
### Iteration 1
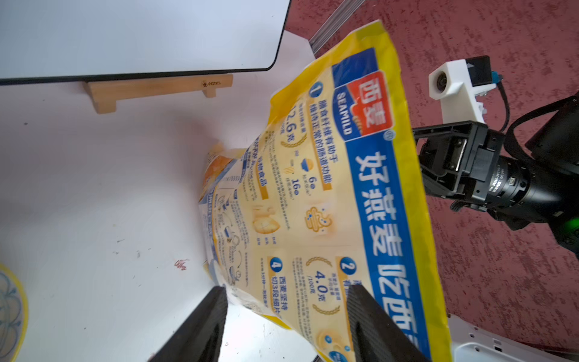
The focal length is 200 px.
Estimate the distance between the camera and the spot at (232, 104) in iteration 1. 40.1 cm
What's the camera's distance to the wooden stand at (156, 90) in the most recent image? 26.2 cm

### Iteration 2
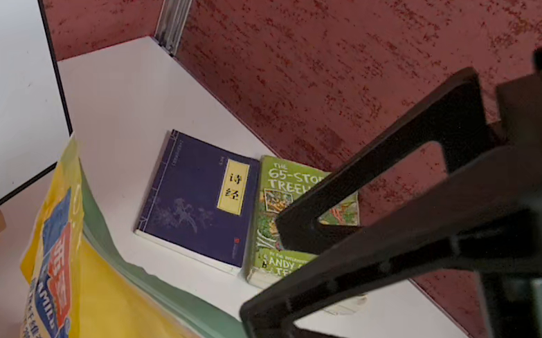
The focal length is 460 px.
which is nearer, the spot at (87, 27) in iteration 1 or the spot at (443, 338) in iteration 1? The spot at (443, 338) in iteration 1
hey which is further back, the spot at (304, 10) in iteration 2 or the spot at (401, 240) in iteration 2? The spot at (304, 10) in iteration 2
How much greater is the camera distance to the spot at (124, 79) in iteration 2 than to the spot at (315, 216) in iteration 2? 51.3 cm
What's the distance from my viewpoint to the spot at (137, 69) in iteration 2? 73.6 cm
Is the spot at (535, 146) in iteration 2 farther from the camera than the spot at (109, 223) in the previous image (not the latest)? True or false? False
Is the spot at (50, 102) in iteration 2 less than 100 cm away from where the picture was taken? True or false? True
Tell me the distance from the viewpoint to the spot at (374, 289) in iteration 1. 14.3 cm
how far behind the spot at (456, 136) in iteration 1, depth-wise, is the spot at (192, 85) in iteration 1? 10.8 cm
